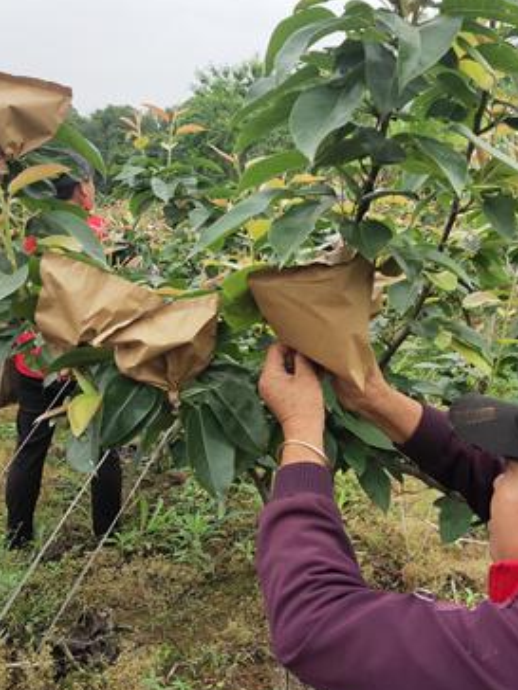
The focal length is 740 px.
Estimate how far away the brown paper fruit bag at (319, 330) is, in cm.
104.1
